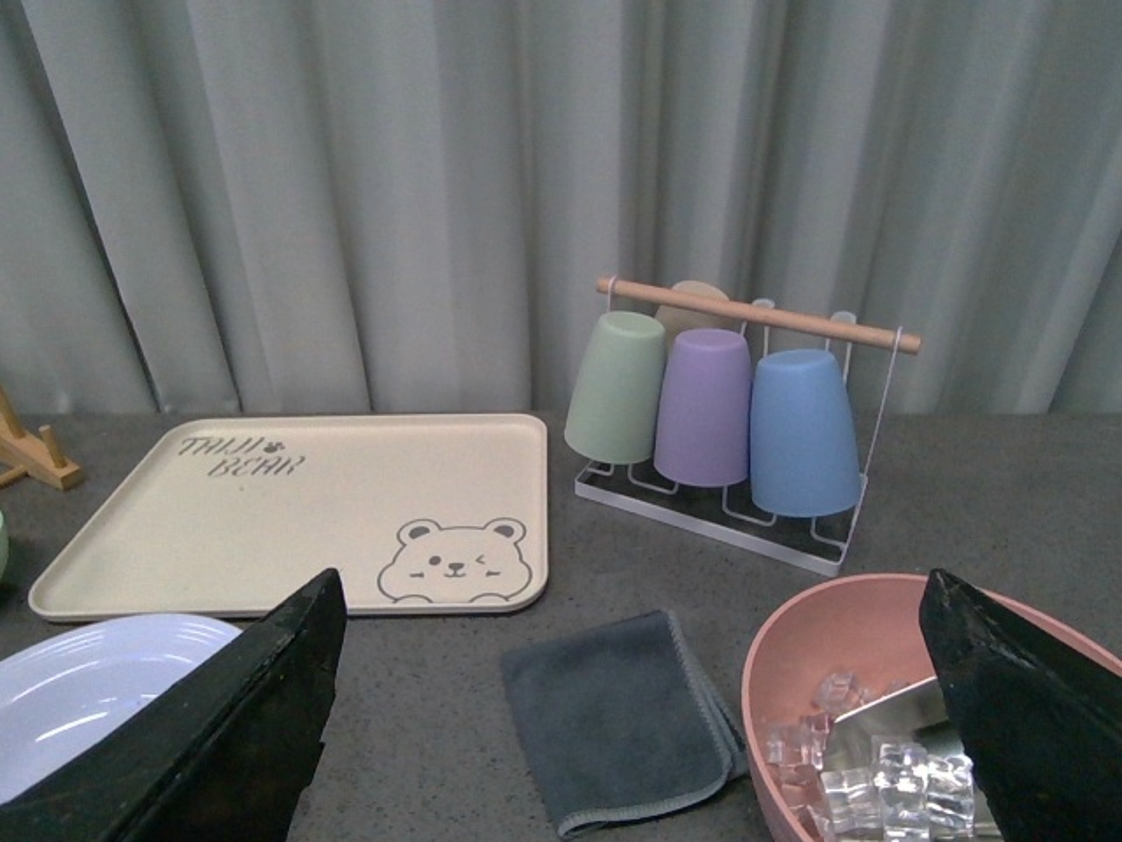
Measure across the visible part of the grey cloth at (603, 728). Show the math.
Real span ≈ 12.1 cm
Endpoints: (523, 750), (718, 697)
Span in pixels = √((718 − 523)² + (750 − 697)²) = 202 px
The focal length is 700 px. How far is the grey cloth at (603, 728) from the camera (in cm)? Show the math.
Distance = focal length × real span / span in pixels = 700 × 12.1 / 202 = 41.9 cm
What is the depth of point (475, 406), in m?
0.763
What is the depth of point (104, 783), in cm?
6.2
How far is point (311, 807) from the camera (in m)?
0.380
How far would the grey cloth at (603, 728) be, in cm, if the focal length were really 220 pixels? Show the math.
Distance = focal length × real span / span in pixels = 220 × 12.1 / 202 = 13.2 cm
